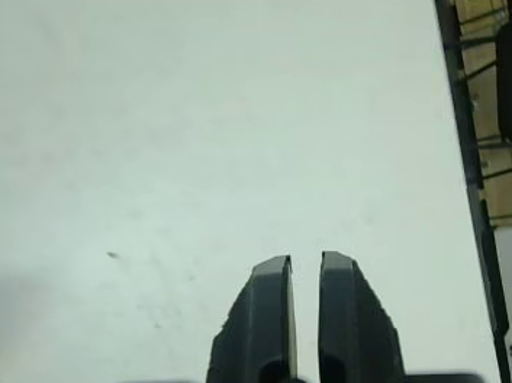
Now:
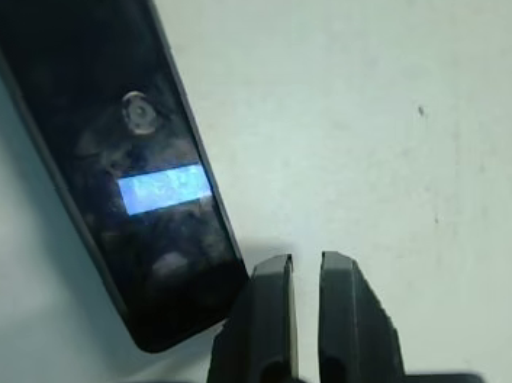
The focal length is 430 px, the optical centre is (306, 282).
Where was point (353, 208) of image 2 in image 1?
[58, 341]
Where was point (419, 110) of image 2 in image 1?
[107, 255]
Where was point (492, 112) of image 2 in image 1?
[183, 236]
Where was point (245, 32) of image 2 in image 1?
out of view
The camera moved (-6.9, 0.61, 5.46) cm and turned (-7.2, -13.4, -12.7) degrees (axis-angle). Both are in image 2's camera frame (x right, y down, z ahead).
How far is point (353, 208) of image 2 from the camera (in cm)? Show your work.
Match in image 1: (58, 341)
Lens distortion: small
Corrected for the turn = (58, 341) rotated by (7.2, 13.4, 12.7) degrees = (177, 244)
Parallax in x = 177 - 353 = -176 px
Pixels from centre = 177 - 306 = -129 px
Depth = (focal length * move right - pixels from centre * move ahead) / parallax = (430 * (-6.9) - (-129) * 5.46) / (-176) = (-2967 - (-704.34)) / (-176) = -2262.66 / (-176) = 12.9 cm
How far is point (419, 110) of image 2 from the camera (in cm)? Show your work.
Match in image 1: (107, 255)
Lens distortion: small
Corrected for the turn = (107, 255) rotated by (7.2, 13.4, 12.7) degrees = (231, 174)
Parallax in x = 231 - 419 = -188 px
Pixels from centre = 231 - 306 = -75 px
Depth = (focal length * move right - pixels from centre * move ahead) / parallax = (430 * (-6.9) - (-75) * 5.46) / (-188) = (-2967 - (-409.5)) / (-188) = -2557.5 / (-188) = 13.6 cm
